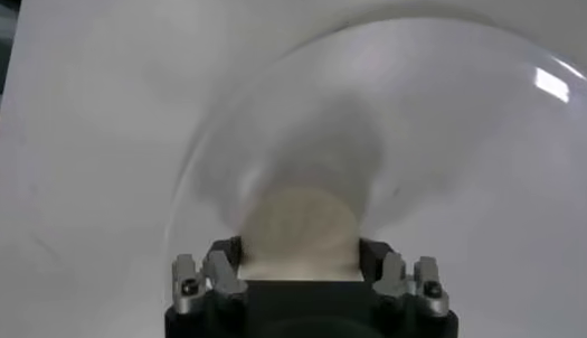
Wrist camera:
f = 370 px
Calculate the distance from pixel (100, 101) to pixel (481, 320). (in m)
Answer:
about 0.298 metres
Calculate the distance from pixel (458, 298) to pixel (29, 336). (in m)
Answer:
about 0.293 metres
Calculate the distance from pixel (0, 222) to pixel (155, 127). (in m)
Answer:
about 0.128 metres
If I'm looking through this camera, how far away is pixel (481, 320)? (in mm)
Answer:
about 246 millimetres
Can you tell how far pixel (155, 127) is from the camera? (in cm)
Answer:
about 24.9 centimetres
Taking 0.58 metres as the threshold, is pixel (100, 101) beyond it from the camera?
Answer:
no
